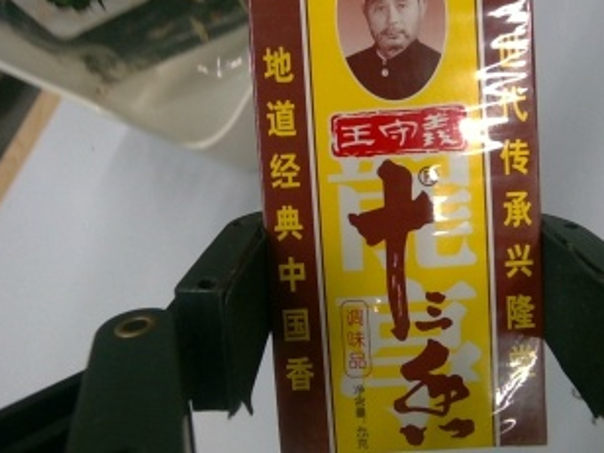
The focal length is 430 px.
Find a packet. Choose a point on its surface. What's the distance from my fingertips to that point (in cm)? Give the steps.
Where the fingertips would meet: at (391, 245), depth: about 11.4 cm
Packet: at (399, 153), depth: about 8.0 cm
Forward = object depth - fingertip depth = 8.0 - 11.4 = -3.4 cm
Right of the fingertips: about -0.1 cm
Down from the fingertips: about -1.9 cm
Straight-line distance = sqrt(forward^2 + right^2 + down^2) = sqrt((-3.4)^2 + (-0.1)^2 + (-1.9)^2) = 3.9 cm
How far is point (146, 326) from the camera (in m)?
0.063
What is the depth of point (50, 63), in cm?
23.0
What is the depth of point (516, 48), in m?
0.078
